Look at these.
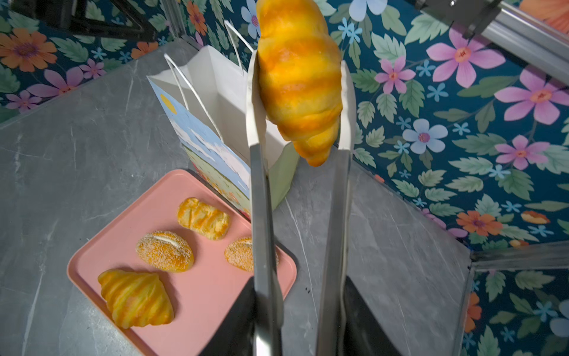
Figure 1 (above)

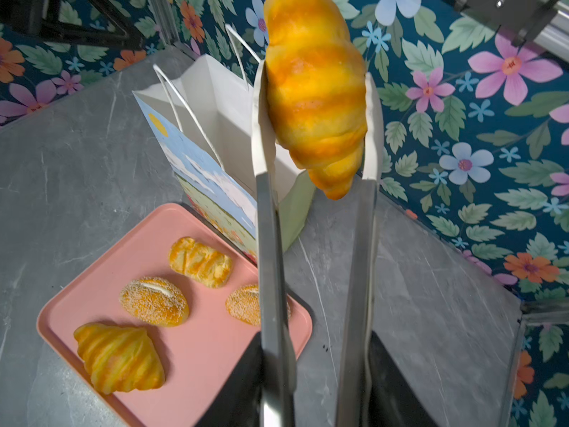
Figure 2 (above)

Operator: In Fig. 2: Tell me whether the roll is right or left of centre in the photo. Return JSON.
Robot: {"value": "left"}
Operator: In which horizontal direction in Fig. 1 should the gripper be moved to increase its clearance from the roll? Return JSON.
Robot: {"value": "right"}
